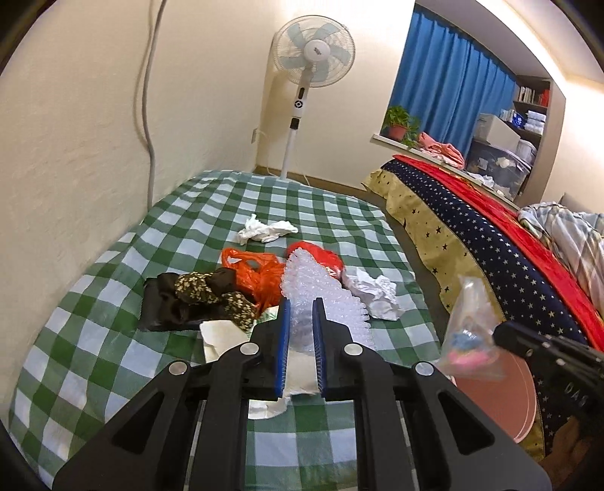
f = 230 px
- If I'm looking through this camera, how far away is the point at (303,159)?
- approx. 1506 mm
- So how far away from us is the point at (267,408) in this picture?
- approx. 154 mm
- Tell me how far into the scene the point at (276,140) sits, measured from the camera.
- approx. 1429 mm
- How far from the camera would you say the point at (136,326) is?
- approx. 171 mm
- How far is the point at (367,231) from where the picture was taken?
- approx. 441 mm
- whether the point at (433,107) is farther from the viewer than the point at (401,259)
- yep
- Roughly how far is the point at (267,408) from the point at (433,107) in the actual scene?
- approx. 2607 mm
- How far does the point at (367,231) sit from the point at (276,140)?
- approx. 1233 mm
